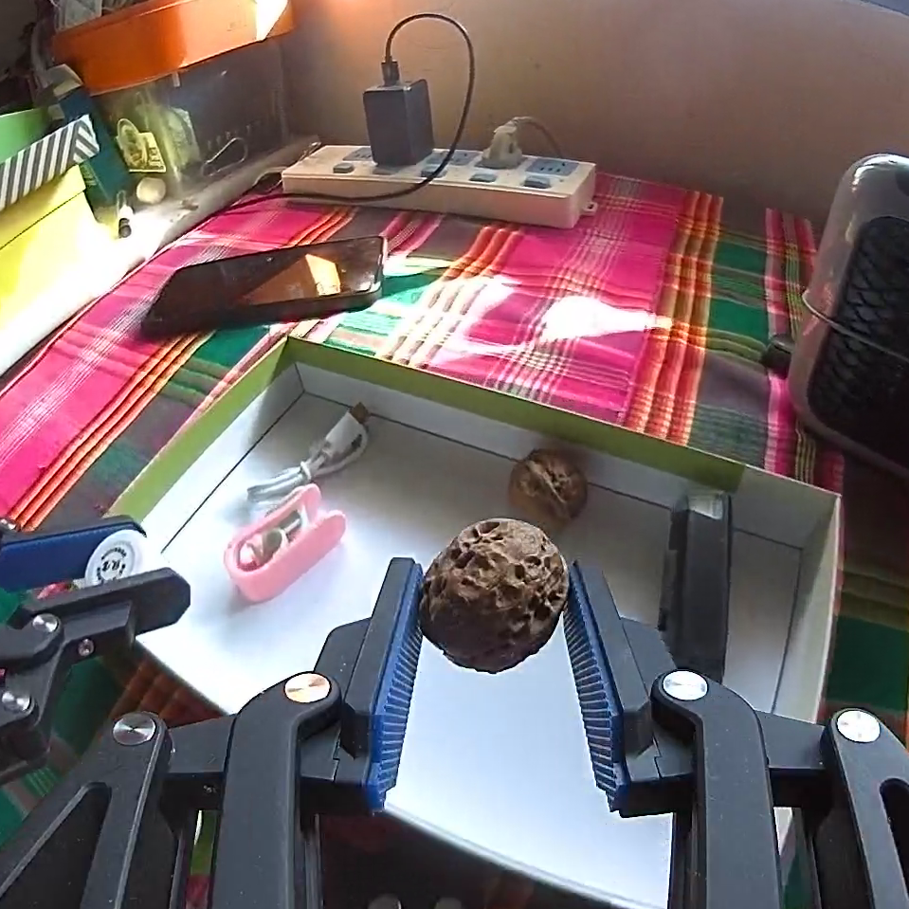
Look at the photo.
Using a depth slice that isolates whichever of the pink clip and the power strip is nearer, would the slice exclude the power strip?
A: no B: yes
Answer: B
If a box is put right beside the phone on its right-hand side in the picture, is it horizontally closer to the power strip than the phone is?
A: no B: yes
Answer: B
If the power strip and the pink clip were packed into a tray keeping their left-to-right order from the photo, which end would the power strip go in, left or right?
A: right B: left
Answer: A
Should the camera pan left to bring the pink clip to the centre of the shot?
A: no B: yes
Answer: B
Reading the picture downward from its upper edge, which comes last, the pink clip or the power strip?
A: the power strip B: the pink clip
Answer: B
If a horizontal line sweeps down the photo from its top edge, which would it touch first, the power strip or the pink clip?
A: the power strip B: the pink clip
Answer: A
